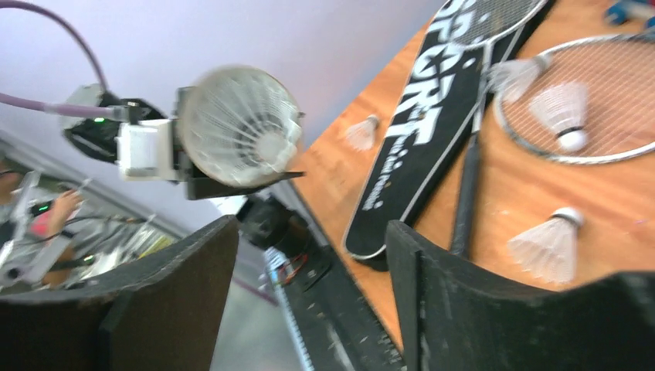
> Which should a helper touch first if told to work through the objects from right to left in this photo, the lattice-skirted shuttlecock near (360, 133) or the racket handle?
the racket handle
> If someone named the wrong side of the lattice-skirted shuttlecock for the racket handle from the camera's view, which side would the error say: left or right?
left
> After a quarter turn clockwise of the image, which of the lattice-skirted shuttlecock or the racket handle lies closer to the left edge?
the racket handle
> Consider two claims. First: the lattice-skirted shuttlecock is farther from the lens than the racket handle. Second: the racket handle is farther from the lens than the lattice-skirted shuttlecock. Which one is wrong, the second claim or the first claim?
the second claim
